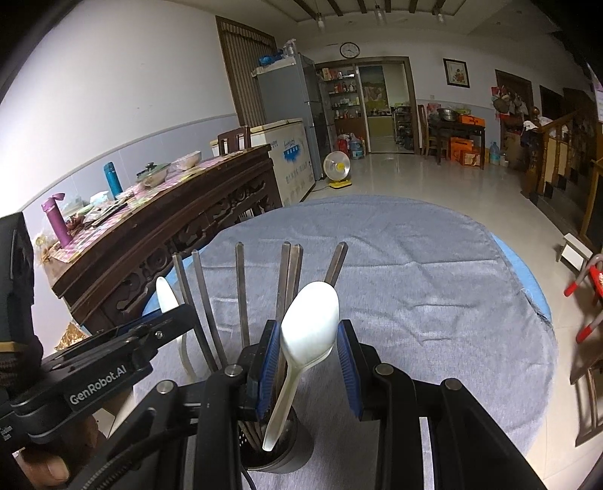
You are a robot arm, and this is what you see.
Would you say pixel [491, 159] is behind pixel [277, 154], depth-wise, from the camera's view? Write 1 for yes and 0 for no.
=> 1
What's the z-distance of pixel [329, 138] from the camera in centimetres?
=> 313
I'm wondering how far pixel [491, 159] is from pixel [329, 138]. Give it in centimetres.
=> 297
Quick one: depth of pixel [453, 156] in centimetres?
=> 300
